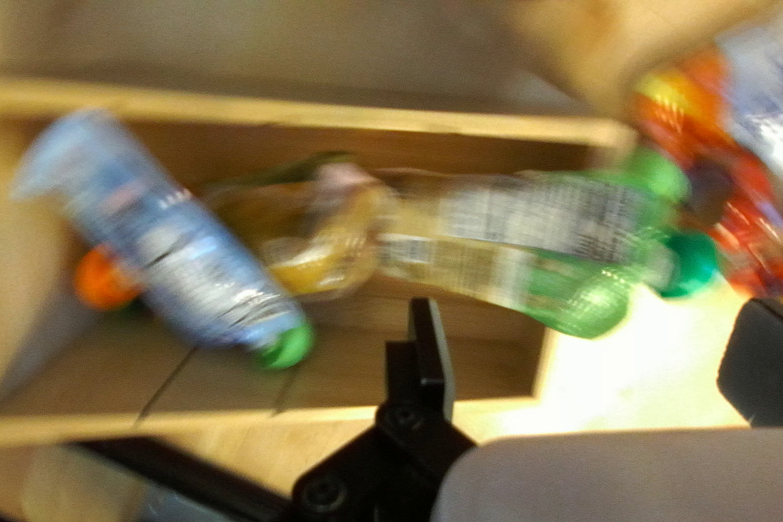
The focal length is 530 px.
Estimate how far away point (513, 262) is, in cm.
24.2
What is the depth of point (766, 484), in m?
0.072
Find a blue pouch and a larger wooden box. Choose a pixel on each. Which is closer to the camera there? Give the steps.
Blue pouch: pixel (166, 242), depth ≈ 21.7 cm
Larger wooden box: pixel (246, 108), depth ≈ 19.3 cm
Comparison: 19.3 < 21.7
Closer: larger wooden box
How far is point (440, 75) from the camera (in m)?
0.272
